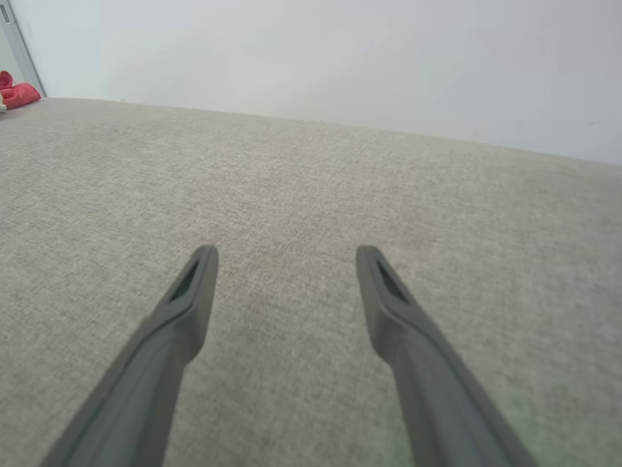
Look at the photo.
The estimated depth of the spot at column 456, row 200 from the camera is 17.5cm.
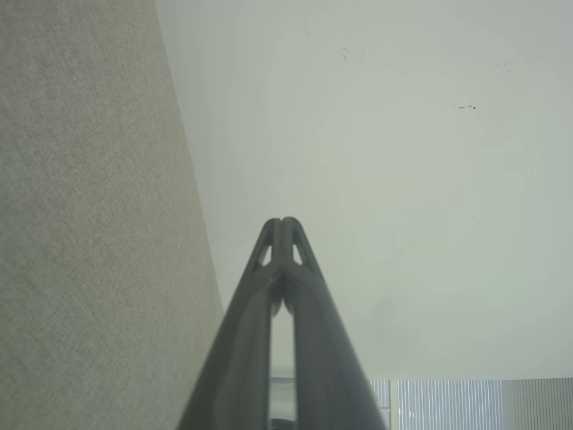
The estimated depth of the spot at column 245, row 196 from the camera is 69.0cm.
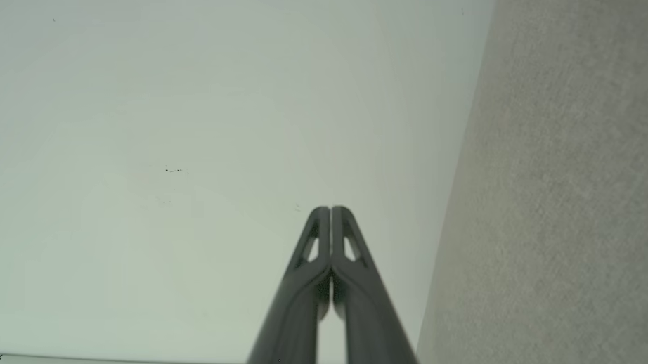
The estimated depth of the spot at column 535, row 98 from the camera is 21.9cm.
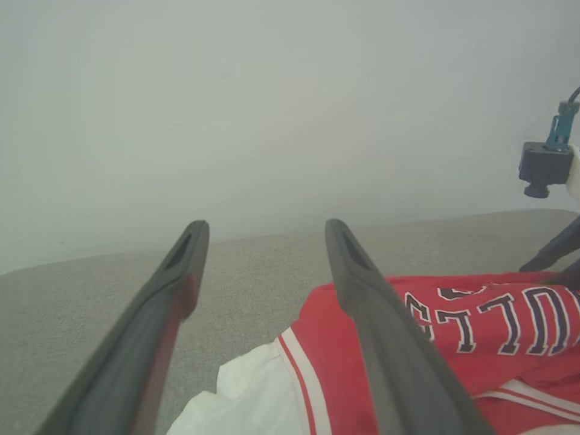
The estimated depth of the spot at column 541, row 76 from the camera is 66.2cm.
